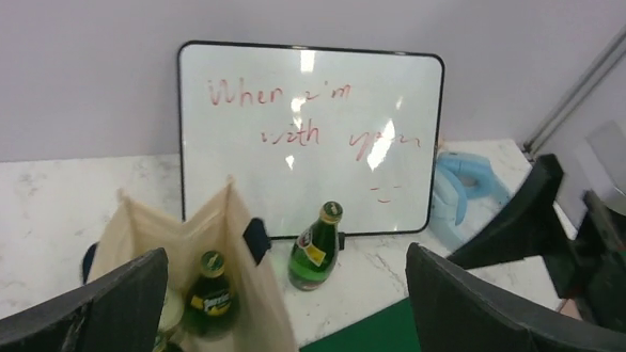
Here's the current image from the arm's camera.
Would a small rightward shift of the gripper, as seen by the wrist camera, take it toward or away from the Chang bottle @ (212, 305)?
away from
Reading this image like a line of English text, which would you reach first, the Chang bottle @ (212, 305) or the green Perrier bottle @ (316, 246)?
the Chang bottle
